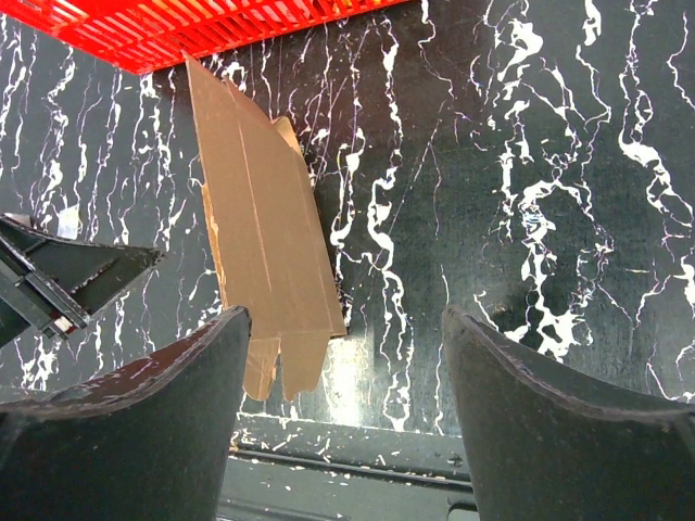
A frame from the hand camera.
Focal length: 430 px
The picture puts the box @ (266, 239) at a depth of 29.3cm.
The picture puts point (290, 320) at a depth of 29.2cm.
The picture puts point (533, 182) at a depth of 36.1cm.
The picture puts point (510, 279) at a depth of 35.9cm.
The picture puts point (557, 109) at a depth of 36.0cm.
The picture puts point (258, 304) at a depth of 25.9cm.
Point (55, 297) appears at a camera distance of 27.8cm.
